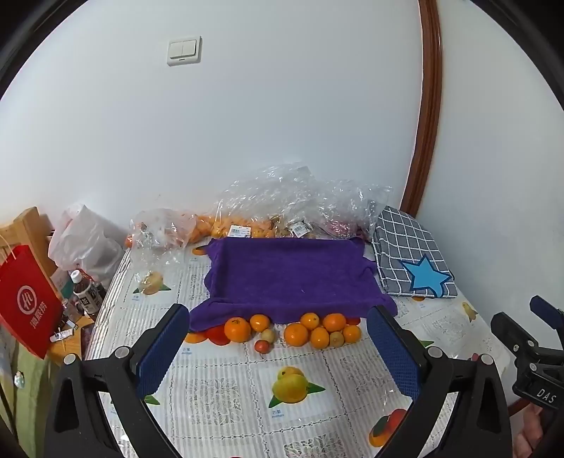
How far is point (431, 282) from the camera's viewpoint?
1.455 feet

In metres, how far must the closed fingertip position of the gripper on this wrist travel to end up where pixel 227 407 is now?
0.23

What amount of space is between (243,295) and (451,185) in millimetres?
738

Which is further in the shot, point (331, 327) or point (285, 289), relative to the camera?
point (285, 289)

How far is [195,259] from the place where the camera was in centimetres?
49.4

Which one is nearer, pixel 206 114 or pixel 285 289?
pixel 285 289

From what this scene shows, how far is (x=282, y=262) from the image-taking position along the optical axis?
503mm

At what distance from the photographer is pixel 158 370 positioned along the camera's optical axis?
0.07 m

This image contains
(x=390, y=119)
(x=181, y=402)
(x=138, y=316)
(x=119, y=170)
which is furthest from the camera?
(x=390, y=119)

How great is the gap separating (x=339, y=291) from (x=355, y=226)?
0.22 metres

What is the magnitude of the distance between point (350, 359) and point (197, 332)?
0.26 meters

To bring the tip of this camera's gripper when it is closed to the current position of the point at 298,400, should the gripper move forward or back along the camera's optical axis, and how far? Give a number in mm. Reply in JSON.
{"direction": "forward", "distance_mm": 120}

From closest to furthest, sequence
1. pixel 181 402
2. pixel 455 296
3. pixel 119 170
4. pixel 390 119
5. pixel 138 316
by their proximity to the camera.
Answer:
pixel 181 402
pixel 138 316
pixel 455 296
pixel 119 170
pixel 390 119

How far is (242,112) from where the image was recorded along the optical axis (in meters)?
0.49

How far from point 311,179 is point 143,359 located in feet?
2.01

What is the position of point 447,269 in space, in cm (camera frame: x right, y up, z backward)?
(47.5, -7.1, -47.2)

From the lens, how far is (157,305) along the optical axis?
1.198 ft

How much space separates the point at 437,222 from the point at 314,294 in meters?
0.58

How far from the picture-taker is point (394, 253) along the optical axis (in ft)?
1.73

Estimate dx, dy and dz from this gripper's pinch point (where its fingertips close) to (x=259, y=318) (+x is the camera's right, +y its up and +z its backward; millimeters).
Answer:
(-31, -88, -216)

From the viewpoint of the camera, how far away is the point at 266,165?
59.3cm

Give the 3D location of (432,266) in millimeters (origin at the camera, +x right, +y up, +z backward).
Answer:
(430, -61, -491)

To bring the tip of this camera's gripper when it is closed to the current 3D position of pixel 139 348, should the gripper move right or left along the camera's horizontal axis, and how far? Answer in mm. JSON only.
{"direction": "left", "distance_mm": 55}

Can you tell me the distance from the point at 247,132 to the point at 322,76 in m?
0.27

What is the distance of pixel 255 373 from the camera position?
285mm

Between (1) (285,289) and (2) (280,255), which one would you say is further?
(2) (280,255)

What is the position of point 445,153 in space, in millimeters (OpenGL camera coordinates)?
(585, 317, -540)
